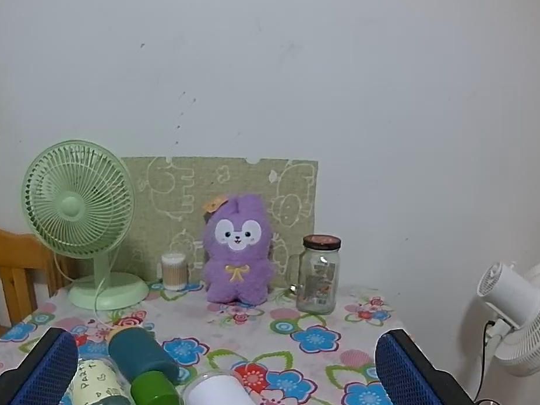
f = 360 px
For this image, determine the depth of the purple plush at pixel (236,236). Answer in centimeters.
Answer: Approximately 71cm.
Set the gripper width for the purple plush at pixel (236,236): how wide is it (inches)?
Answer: Approximately 5in.
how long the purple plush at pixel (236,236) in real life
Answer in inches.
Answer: Approximately 9in.
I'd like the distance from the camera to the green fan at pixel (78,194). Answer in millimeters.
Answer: Approximately 574mm.
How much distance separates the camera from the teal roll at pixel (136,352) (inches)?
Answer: Approximately 17in.
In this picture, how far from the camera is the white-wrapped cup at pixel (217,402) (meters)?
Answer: Approximately 0.33m.
